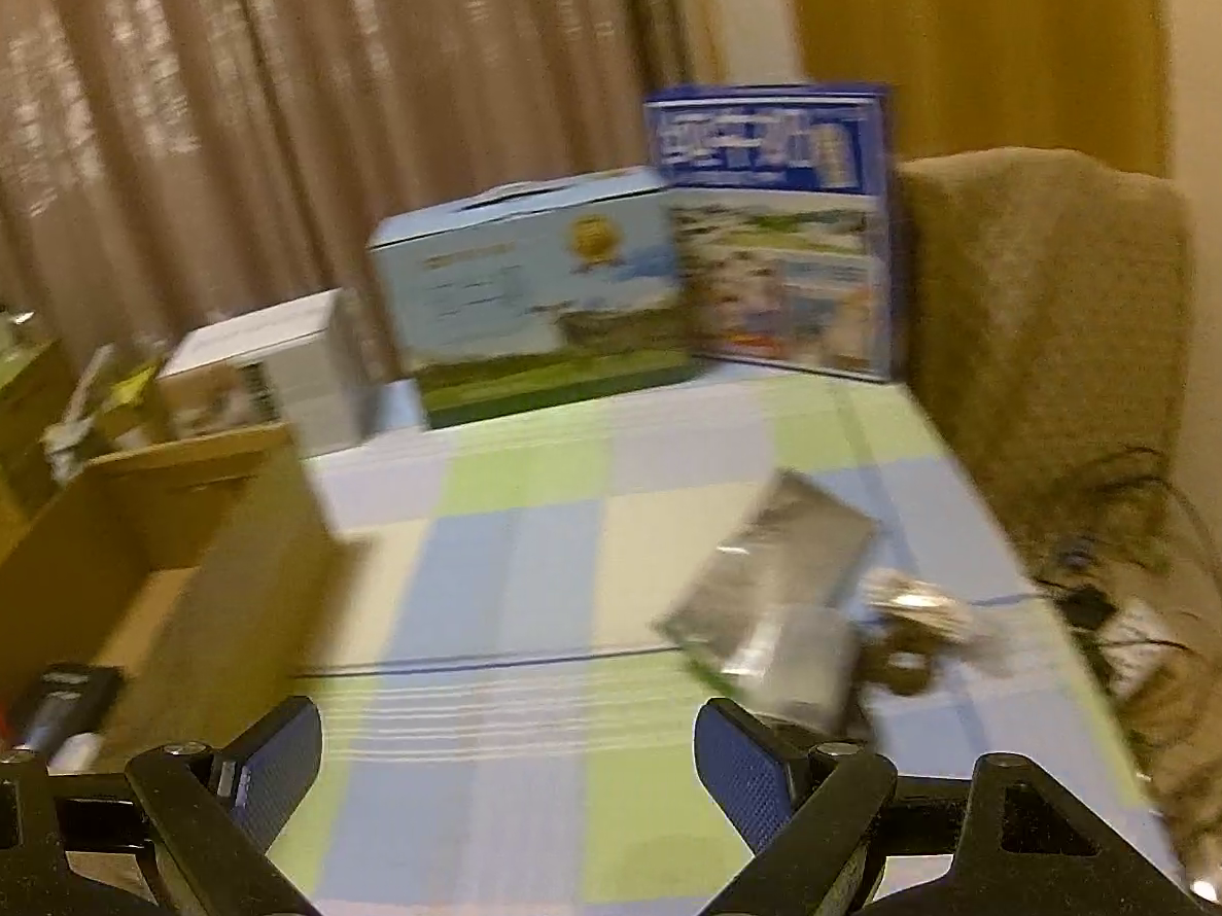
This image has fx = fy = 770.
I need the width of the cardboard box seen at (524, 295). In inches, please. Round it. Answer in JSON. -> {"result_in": 11}
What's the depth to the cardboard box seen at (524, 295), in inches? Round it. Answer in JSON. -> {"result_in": 27}
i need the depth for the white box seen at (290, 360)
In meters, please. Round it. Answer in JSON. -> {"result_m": 0.71}
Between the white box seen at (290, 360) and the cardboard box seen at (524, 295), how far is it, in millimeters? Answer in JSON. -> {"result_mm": 233}
